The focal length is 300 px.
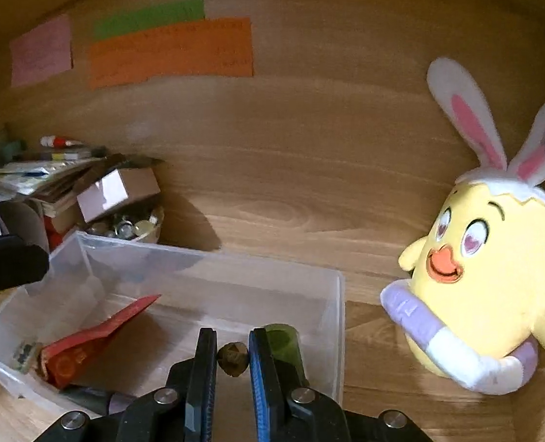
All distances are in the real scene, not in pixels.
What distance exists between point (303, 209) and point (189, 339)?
0.184 metres

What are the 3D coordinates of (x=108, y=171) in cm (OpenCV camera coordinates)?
(-17.4, -5.9, 28.7)

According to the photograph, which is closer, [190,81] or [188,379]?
[188,379]

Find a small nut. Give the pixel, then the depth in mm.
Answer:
[232,358], 108 mm

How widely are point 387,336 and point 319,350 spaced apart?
0.257ft

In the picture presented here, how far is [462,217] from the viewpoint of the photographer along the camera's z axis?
20.2 cm

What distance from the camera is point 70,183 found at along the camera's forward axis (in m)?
0.285

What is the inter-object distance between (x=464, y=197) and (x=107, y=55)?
0.397 metres

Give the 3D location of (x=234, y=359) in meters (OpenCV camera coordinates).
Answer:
(-0.014, 0.054, 0.108)

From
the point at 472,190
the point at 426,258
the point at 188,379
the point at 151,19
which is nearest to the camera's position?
the point at 188,379

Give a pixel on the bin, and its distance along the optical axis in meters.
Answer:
(336,325), 0.188 meters

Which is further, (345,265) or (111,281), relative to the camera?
(345,265)

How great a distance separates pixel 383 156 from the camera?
0.945 feet

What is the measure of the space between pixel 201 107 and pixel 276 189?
0.400 feet

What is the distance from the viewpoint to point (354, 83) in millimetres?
262

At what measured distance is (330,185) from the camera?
1.037ft

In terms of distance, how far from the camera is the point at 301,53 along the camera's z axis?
10.16 inches

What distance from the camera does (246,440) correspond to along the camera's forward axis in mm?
171

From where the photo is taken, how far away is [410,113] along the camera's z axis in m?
0.261
